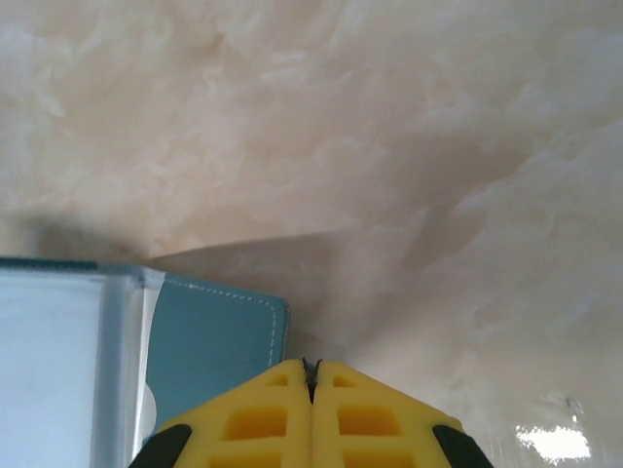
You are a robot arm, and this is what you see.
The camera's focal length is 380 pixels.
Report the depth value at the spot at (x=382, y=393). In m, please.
Approximately 0.073 m
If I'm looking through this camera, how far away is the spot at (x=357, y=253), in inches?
Approximately 5.4 in
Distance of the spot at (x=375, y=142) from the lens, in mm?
Approximately 135 mm
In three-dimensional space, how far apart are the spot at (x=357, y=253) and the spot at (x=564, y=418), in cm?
Approximately 8.3 cm
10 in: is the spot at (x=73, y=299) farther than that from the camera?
No
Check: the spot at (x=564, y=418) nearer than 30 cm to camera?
Yes
